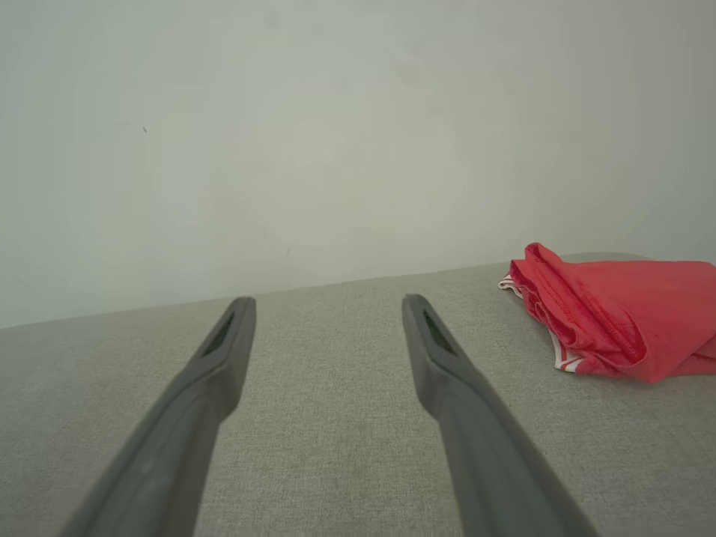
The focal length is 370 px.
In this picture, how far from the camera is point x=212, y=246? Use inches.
roughly 25.9 in
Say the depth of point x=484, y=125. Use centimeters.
roughly 56.2 cm
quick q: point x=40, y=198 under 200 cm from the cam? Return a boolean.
true
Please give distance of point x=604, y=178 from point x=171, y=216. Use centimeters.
roughly 72.4 cm
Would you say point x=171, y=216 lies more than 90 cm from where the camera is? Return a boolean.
false
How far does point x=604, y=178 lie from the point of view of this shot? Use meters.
roughly 0.585 m
